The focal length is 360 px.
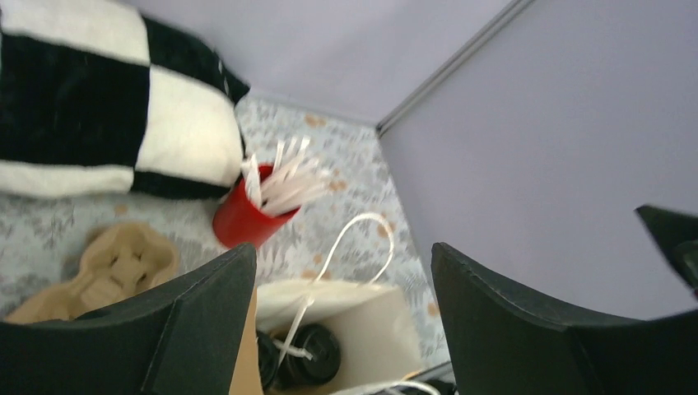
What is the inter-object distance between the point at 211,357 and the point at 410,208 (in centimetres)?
98.3

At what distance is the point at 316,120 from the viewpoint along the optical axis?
98.6 cm

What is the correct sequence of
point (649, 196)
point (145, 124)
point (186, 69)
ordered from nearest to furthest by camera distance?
point (145, 124) → point (186, 69) → point (649, 196)

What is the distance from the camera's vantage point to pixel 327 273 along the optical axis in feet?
2.495

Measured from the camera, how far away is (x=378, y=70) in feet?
3.108

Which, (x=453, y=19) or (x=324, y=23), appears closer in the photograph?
(x=324, y=23)

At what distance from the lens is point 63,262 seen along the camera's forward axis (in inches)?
19.29

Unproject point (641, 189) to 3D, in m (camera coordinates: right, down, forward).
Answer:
(0.567, -0.023, 0.681)

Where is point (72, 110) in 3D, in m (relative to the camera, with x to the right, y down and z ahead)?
(-0.338, -0.110, 0.425)

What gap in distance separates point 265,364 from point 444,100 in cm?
84.9

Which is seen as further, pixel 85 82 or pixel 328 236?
pixel 328 236

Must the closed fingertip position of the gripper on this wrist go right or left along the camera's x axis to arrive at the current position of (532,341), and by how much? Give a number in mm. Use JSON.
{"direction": "right", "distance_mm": 38}

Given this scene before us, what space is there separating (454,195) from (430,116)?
9.96 inches

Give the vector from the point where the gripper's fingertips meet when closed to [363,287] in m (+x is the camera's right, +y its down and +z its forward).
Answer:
(0.020, 0.100, 0.339)

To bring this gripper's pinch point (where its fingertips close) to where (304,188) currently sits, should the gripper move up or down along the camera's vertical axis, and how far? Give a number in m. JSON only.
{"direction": "up", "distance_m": 0.041}

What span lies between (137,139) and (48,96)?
101mm

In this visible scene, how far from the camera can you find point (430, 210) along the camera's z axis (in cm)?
104.5

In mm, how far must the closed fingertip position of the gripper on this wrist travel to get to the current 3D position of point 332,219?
697

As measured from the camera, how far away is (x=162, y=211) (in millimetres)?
607

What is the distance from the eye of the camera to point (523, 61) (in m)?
0.858

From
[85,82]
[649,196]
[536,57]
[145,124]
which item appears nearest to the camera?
[85,82]

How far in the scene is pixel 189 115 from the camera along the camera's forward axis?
1.705ft

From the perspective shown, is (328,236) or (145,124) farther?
(328,236)

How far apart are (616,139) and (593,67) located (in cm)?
16.7

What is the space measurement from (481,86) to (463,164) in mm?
209

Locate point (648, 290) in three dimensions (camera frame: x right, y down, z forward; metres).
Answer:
(0.568, 0.171, 0.668)

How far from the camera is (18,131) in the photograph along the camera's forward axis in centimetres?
40.2
